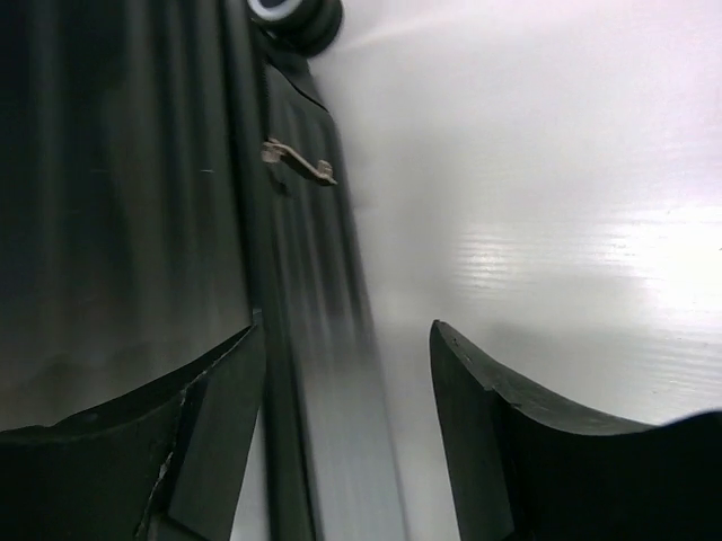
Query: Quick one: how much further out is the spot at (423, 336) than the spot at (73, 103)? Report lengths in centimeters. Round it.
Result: 15 cm
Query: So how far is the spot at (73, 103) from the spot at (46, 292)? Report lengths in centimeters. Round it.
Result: 6 cm
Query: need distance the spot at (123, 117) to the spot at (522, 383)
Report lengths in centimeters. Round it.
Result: 14 cm
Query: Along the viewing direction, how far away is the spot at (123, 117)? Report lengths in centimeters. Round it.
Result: 14 cm
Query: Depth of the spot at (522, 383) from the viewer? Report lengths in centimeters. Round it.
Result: 9 cm
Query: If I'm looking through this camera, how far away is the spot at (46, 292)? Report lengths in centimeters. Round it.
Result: 12 cm
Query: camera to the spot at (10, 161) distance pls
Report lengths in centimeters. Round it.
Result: 12 cm
